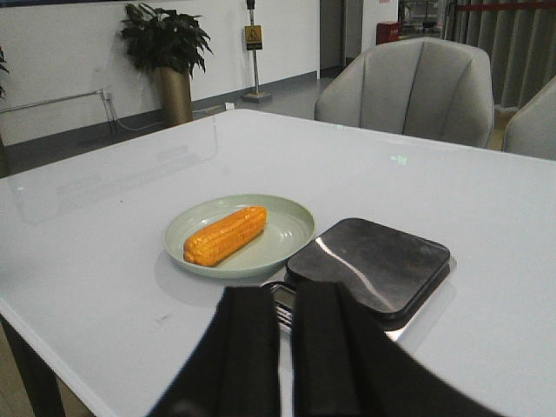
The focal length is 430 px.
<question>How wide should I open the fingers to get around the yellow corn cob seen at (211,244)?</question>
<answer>4.3 centimetres.</answer>
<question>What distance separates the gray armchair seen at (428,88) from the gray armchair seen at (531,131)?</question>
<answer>29.6 centimetres.</answer>
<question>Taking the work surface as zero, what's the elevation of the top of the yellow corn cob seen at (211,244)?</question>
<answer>4.7 centimetres.</answer>
